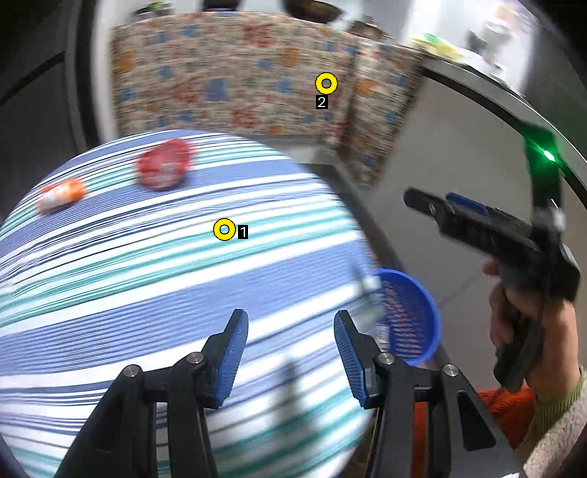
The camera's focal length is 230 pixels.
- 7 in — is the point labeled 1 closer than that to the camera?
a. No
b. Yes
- a
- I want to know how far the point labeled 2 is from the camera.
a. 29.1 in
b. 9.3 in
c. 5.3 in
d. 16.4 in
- a
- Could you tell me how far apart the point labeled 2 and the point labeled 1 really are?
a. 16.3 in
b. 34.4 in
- b
